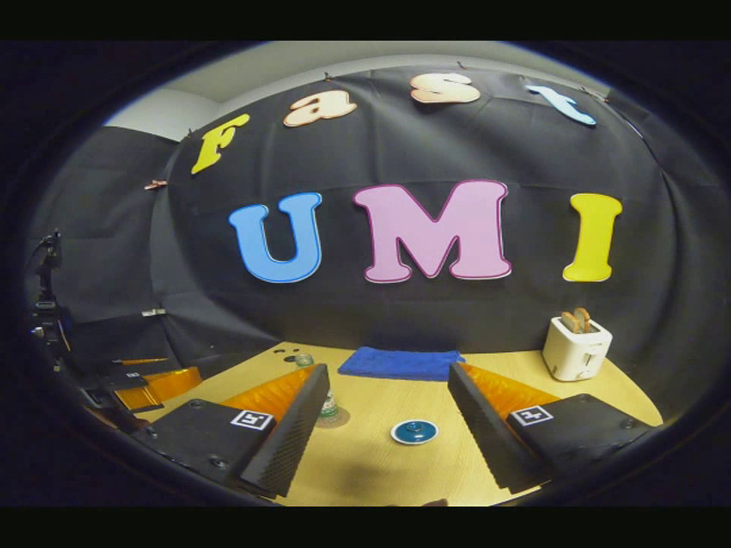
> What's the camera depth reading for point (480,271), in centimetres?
about 51.2 cm
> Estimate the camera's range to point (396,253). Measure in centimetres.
about 55.9 cm
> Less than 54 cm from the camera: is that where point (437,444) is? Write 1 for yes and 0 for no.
1
